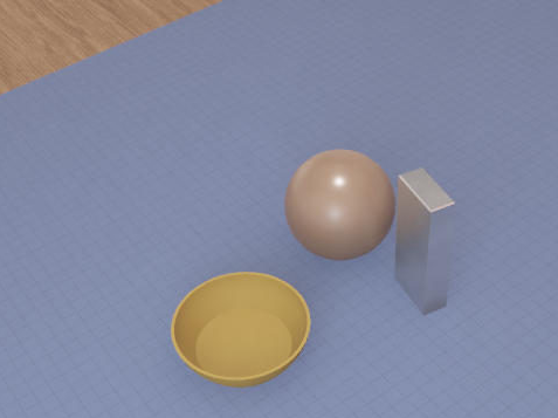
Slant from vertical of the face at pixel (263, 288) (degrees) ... 25
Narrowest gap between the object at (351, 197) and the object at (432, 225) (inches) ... 0.4
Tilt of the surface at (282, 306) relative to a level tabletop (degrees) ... 59
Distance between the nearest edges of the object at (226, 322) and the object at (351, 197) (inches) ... 1.1
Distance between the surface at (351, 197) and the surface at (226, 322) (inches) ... 4.0
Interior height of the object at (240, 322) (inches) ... 0.8
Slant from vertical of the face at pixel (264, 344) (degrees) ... 90
